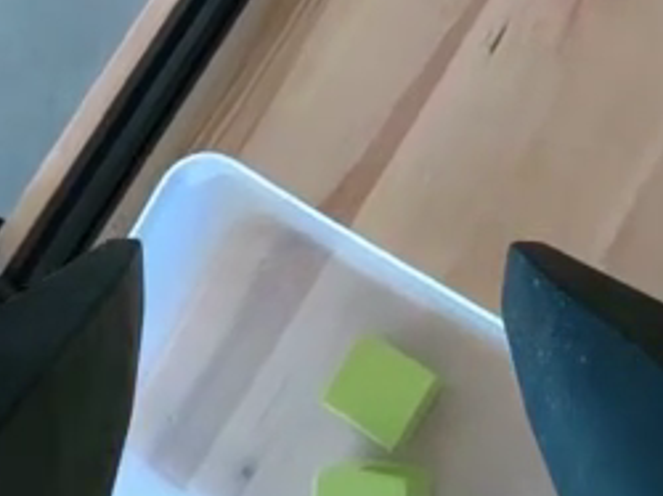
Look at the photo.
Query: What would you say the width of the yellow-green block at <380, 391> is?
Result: The real-world width of the yellow-green block at <380, 391> is close to 0.031 m.
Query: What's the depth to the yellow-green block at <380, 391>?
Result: The distance from the camera to the yellow-green block at <380, 391> is 0.299 m.
